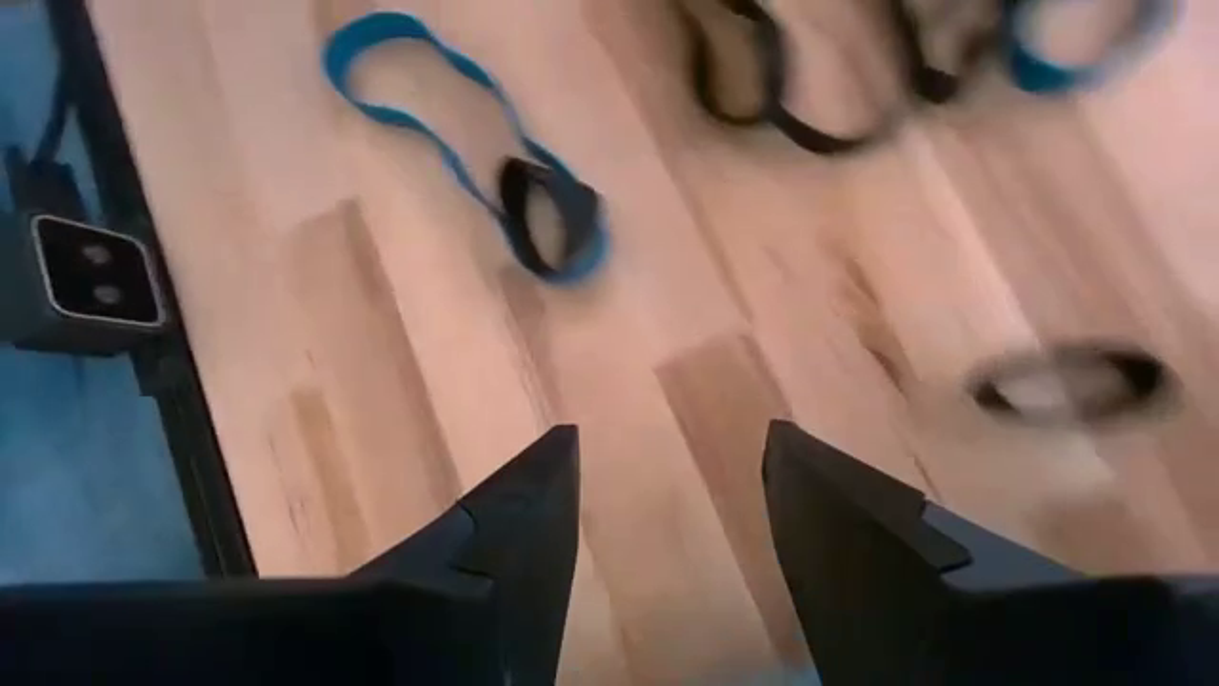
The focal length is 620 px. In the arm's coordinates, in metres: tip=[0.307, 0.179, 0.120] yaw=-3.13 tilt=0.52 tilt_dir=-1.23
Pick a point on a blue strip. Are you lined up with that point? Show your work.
Blue strip: at (370, 37)
Spot straight below the gripper: (710, 433)
Gap right in the picture ~ -0.146 m
Gap up in the picture ~ 0.172 m
Picture right, in the arm's axes = (cos(yaw), sin(yaw)) = (cos(-3.13), sin(-3.13)) = (-1.000, -0.012)
Picture up, in the arm's axes = (-sin(yaw), cos(yaw)) = (0.012, -1.000)
Move = gap right * picture right + gap up * picture up = -0.146 * (-1.000, -0.012) + 0.172 * (0.012, -1.000) = (0.148, -0.170) m
Goal = tip + move = (0.307, 0.179) + (0.148, -0.170) = (0.455, 0.009) m
Distance to move = sqrt(0.148**2 + (-0.170)**2) = 0.225 m
Lined up (within 0.02 m)? 0.225 >= 0.02, so no
